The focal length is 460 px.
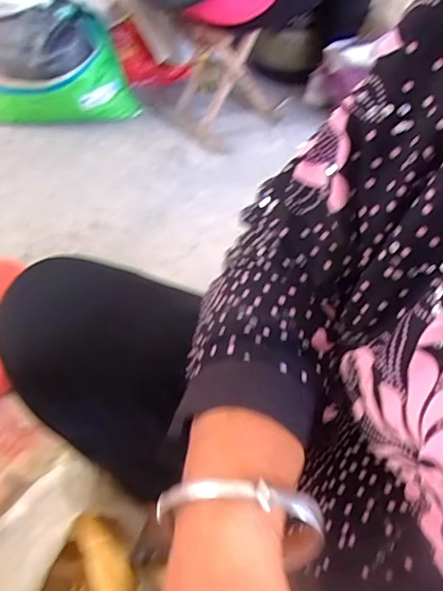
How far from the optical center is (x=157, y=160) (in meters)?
1.185

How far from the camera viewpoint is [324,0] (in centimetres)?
108.5

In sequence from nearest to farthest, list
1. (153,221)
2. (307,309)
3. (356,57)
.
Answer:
(307,309) → (153,221) → (356,57)

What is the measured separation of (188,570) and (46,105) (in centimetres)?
126.9

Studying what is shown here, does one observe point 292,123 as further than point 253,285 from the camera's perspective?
Yes

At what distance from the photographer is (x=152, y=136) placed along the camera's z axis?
4.031ft

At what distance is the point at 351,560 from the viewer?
0.226 metres

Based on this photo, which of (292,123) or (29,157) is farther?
(292,123)

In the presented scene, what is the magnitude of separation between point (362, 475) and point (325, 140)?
17.8 cm

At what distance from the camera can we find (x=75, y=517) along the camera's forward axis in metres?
0.414

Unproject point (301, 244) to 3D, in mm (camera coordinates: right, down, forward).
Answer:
(43, -27, 247)

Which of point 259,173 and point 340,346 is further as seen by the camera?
point 259,173

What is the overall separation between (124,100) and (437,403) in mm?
1297

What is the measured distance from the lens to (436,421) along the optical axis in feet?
0.601

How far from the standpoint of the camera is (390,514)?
0.224 metres

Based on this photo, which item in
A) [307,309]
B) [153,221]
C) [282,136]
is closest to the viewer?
[307,309]

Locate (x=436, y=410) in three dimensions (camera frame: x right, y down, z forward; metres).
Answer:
(0.086, 0.046, 0.184)

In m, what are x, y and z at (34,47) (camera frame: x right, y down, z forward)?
(-0.443, -0.589, 1.106)

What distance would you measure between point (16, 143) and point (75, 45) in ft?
0.933

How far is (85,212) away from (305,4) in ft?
2.272

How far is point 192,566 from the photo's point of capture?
14.6cm

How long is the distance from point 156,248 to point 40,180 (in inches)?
14.48

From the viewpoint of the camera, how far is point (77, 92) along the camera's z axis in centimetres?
118.0
